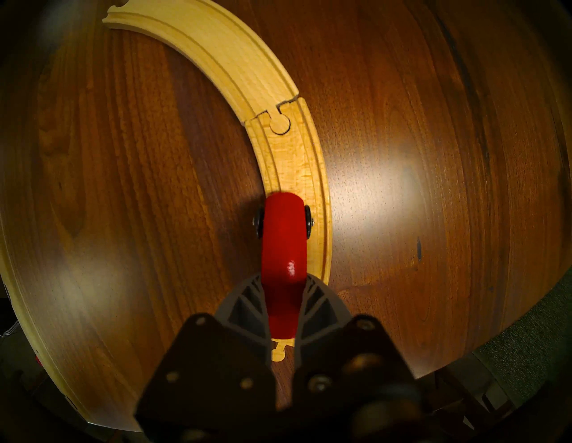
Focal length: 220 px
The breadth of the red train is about 2 cm.
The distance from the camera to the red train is 11 cm.
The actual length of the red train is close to 8 cm.
